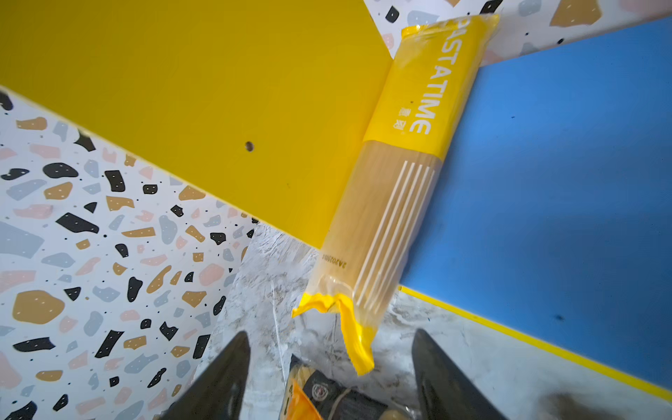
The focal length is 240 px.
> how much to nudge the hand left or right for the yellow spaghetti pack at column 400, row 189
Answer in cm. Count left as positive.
-5.4
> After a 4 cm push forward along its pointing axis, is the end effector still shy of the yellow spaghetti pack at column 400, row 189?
yes
